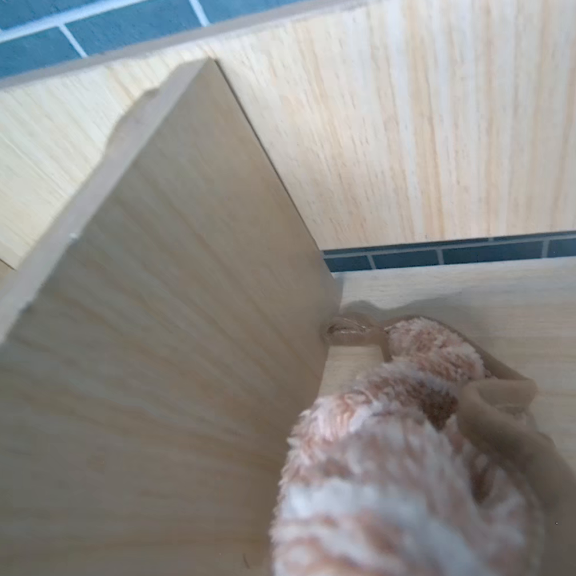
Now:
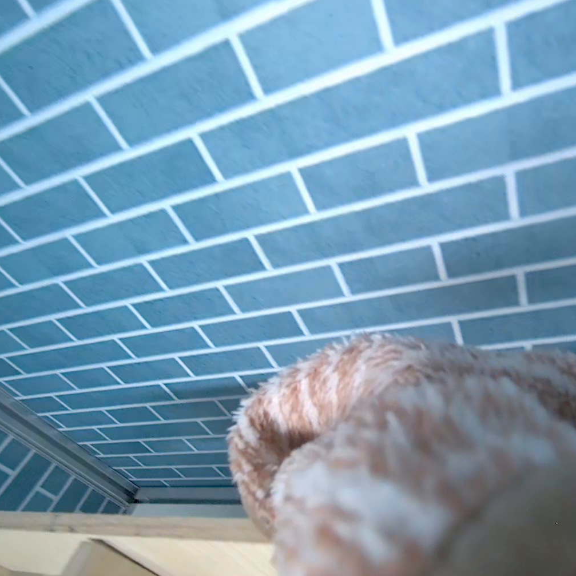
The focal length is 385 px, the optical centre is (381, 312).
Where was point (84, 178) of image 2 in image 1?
out of view
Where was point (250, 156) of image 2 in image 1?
out of view
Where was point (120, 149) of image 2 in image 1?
out of view
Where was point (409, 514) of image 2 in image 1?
moved
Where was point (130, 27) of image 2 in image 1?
out of view
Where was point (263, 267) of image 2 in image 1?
out of view
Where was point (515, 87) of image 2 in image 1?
out of view
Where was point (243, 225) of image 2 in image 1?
out of view
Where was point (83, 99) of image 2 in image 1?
out of view
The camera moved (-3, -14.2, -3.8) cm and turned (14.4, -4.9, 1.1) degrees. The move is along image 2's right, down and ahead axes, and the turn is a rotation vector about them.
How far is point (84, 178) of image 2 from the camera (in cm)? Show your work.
In image 1: out of view, so can't triangulate
Estimated depth ≈ 31.7 cm
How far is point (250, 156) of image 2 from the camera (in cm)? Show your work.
In image 1: out of view, so can't triangulate
Estimated depth ≈ 28.5 cm
